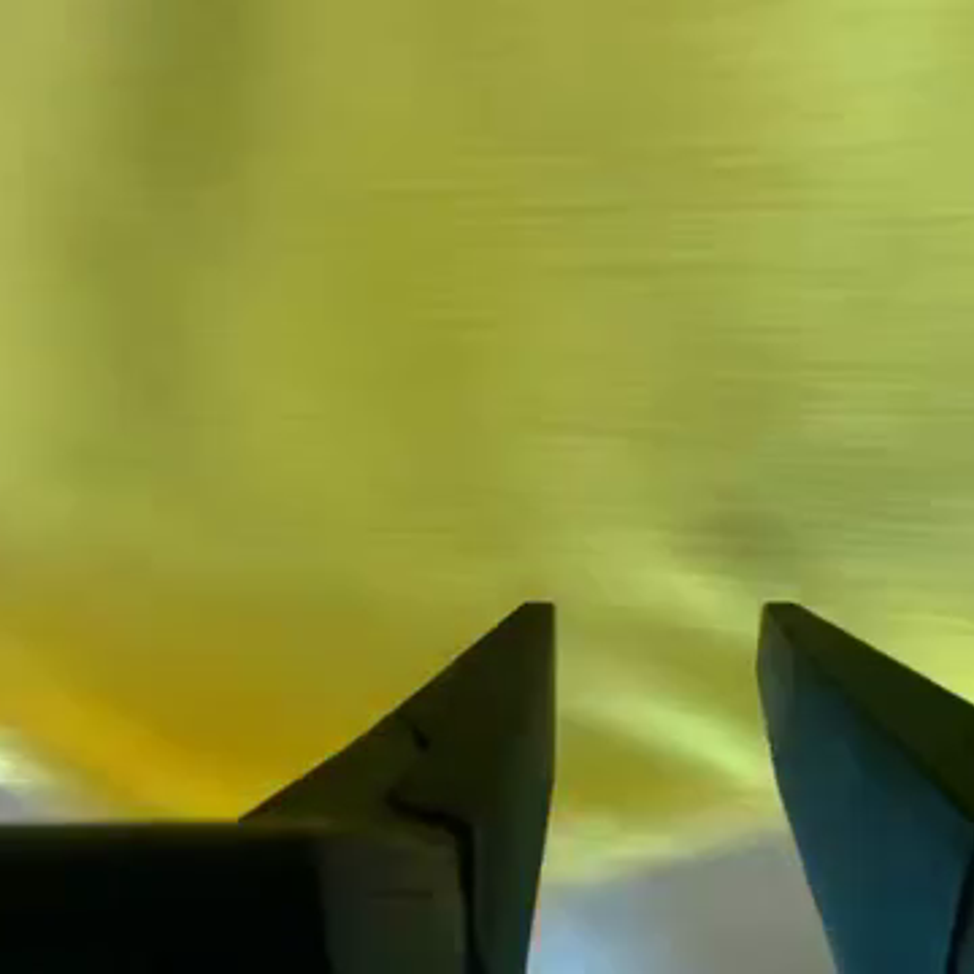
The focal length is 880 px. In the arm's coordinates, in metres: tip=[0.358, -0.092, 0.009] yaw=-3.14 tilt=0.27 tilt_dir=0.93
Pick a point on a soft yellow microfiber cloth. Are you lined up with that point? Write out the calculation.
Soft yellow microfiber cloth: at (304, 326)
Where the gripper would land: (682, 568)
Offset right in the image ≈ -0.050 m
Offset up in the image ≈ 0.034 m
Image right, in the arm's axes = (cos(yaw), sin(yaw)) = (cos(-3.14), sin(-3.14)) = (-1.000, -0.002)
Image up, in the arm's axes = (-sin(yaw), cos(yaw)) = (0.002, -1.000)
Move = offset right * image right + offset up * image up = -0.050 * (-1.000, -0.002) + 0.034 * (0.002, -1.000) = (0.050, -0.034) m
Goal = tip + move = (0.358, -0.092) + (0.050, -0.034) = (0.408, -0.126) m
Length of the move = sqrt(0.050^2 + (-0.034)^2) = 0.060 m
Lined up (within 0.02 m)? 0.060 >= 0.02, so no
